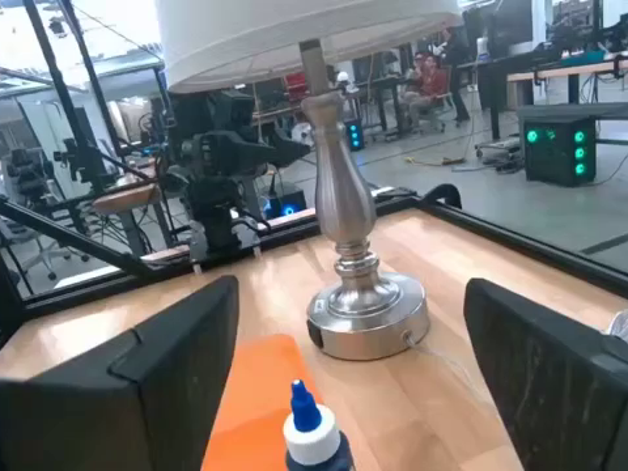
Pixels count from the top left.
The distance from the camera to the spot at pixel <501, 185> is 3.91 meters.
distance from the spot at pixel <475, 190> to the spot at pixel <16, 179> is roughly 3.49 meters
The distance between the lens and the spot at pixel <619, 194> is 3.10 meters.
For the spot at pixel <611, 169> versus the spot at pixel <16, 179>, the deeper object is the spot at pixel <611, 169>.
